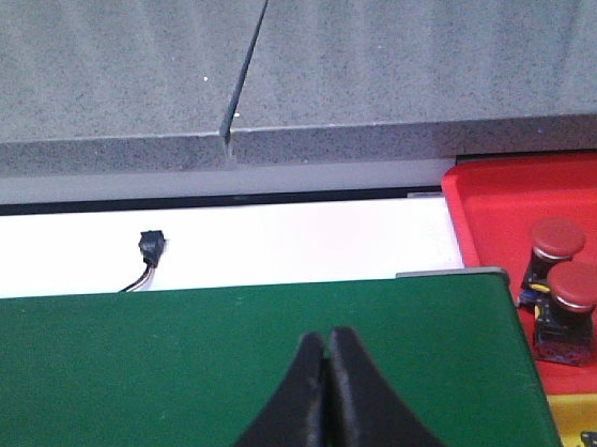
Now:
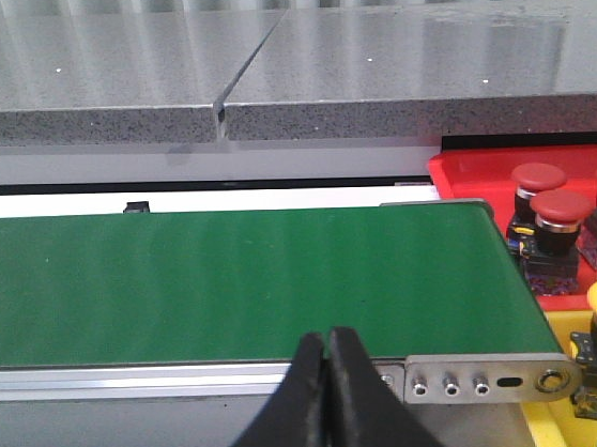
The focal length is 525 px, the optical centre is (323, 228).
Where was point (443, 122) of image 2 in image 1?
[459, 142]
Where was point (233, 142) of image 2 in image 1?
[242, 164]
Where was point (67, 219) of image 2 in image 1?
[90, 299]
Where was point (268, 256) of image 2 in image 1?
[290, 352]
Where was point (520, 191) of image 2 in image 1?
[537, 250]
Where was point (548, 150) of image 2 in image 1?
[566, 162]
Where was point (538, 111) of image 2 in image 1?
[559, 130]
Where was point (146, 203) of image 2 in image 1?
[159, 233]
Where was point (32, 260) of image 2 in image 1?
[64, 359]
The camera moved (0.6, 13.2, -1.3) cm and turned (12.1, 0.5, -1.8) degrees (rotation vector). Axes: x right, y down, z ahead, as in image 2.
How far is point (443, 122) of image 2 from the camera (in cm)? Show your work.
Match in image 1: (459, 142)
Lens distortion: small
With the camera's turn undone = (459, 142) rotated by (-12.1, -0.5, 1.8) degrees = (453, 258)
Parallax in y = 258 - 122 = 136 px
Pixels from centre = 258 - 228 = 30 px
Depth = (focal length · move down - pixels from centre · move ahead) / parallax = (525 · 13.2 - 30 · (-1.3)) / 136 = (6930 - (-39)) / 136 = 6969 / 136 = 51.2 cm
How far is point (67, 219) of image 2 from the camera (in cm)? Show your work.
Match in image 1: (90, 299)
Lens distortion: small
With the camera's turn undone = (90, 299) rotated by (-12.1, -0.5, 1.8) degrees = (68, 409)
Parallax in y = 409 - 219 = 190 px
Pixels from centre = 409 - 228 = 181 px
Depth = (focal length · move down - pixels from centre · move ahead) / parallax = (525 · 13.2 - 181 · (-1.3)) / 190 = (6930 - (-235.3)) / 190 = 7165.3 / 190 = 37.7 cm
